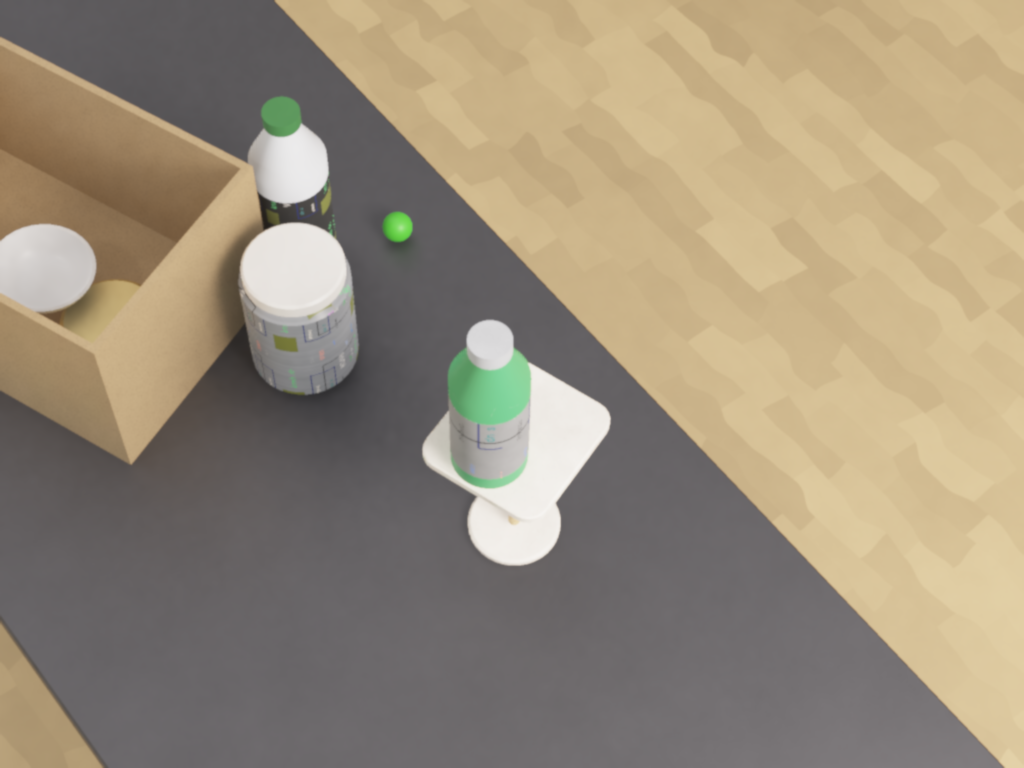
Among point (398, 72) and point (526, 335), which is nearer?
point (526, 335)

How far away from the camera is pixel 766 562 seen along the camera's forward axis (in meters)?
1.504

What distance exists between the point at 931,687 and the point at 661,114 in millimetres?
876

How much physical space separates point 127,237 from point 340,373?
0.240 meters

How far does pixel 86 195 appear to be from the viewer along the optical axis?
1673mm

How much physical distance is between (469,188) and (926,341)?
629 mm

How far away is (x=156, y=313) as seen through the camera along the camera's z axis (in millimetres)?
1455

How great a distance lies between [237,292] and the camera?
5.148 ft

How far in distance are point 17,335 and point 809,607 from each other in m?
0.641

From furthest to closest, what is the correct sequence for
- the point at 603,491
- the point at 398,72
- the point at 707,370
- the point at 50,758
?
the point at 398,72 > the point at 707,370 > the point at 50,758 > the point at 603,491

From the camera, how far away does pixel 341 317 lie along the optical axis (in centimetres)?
150.6

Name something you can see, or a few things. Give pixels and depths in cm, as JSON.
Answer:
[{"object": "bowl", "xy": [45, 267], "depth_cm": 159.2}, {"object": "bottle", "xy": [290, 170], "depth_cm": 151.2}]

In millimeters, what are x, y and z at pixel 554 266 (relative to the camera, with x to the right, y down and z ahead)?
(55, -153, 2490)

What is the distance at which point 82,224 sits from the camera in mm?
1657

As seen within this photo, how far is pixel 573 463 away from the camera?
137.9 cm

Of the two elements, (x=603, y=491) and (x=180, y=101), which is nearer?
(x=603, y=491)

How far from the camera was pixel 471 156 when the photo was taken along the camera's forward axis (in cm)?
258.0

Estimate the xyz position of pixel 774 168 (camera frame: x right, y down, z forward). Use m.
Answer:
(0.353, -0.289, 2.576)
